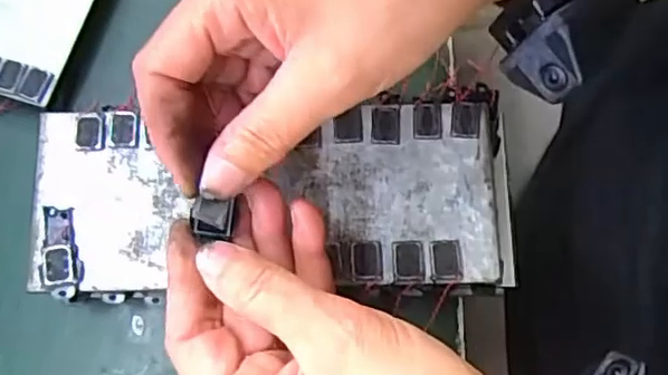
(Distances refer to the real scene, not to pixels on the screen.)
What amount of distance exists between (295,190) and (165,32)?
10.1cm

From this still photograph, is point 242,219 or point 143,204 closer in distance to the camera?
point 242,219

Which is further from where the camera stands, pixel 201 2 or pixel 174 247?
pixel 174 247

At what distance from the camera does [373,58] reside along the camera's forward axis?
227 millimetres

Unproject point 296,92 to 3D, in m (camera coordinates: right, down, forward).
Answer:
(-0.012, -0.032, 0.227)

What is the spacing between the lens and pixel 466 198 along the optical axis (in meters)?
0.30

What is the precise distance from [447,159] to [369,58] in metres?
0.09

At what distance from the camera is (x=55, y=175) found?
1.000ft

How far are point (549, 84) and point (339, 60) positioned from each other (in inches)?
3.54

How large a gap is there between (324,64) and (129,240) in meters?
0.13

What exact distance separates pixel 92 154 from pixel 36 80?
2.15 inches

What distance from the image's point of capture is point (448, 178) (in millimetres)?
301

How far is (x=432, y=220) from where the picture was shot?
0.30 metres

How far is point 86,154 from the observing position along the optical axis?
307 mm

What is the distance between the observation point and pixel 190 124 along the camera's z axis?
9.32 inches

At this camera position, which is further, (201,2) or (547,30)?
(547,30)

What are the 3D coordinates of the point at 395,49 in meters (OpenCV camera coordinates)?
(0.021, -0.046, 0.228)

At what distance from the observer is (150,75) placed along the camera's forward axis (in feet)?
0.74

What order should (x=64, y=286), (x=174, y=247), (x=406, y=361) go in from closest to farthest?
(x=406, y=361) → (x=174, y=247) → (x=64, y=286)

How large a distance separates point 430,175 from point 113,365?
0.17m

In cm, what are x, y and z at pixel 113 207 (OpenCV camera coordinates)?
(-9.7, 0.9, 30.2)

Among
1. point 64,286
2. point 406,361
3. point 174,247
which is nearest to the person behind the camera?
point 406,361

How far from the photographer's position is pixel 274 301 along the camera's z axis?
223 mm
